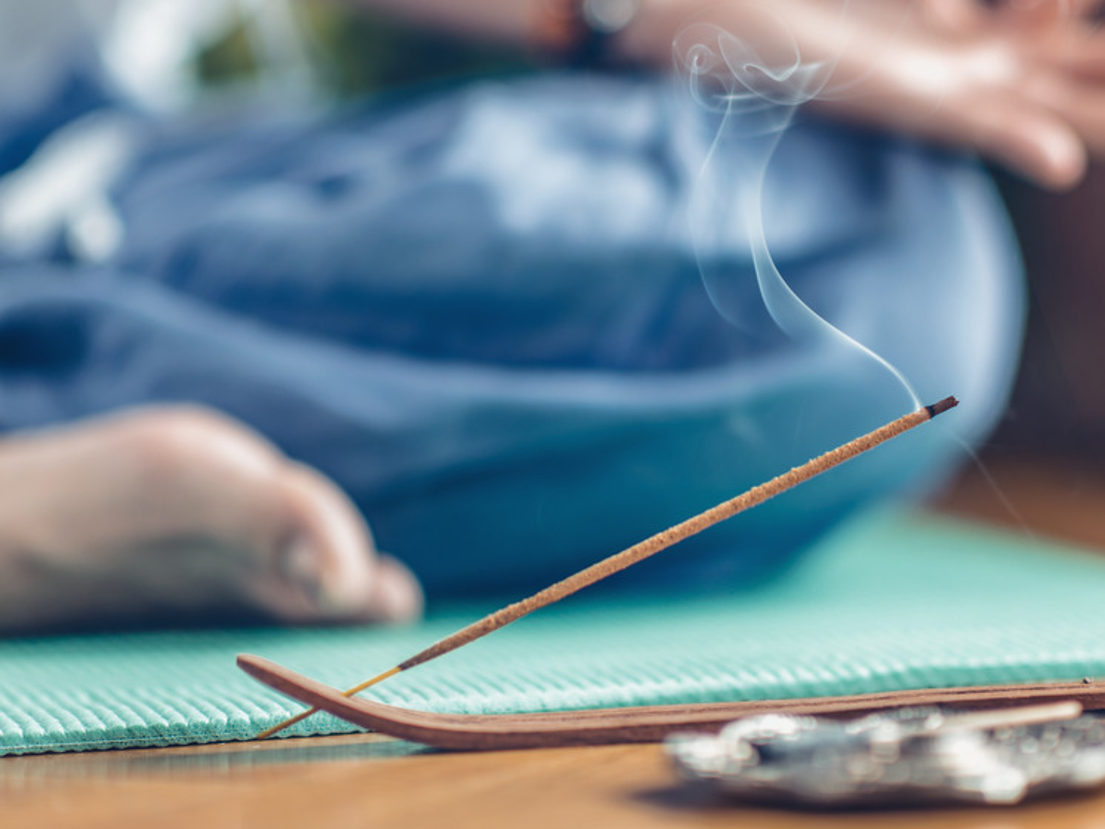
What is the maximum extent of the incense stick? In metres, please. Answer: In the real world, the longest dimension of the incense stick is about 0.168 metres.
